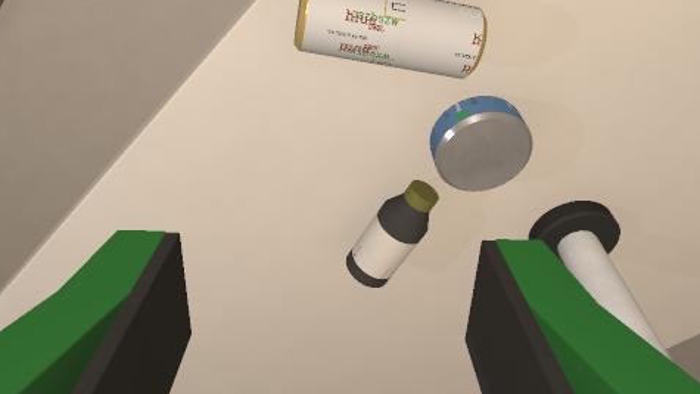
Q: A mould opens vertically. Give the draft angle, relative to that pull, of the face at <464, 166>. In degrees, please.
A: 90
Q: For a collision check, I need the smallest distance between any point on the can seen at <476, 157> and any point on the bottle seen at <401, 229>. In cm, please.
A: 2
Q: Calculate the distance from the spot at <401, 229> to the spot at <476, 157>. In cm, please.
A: 10
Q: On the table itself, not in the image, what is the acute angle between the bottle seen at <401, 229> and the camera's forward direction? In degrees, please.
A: 30
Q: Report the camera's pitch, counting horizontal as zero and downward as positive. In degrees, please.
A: 50
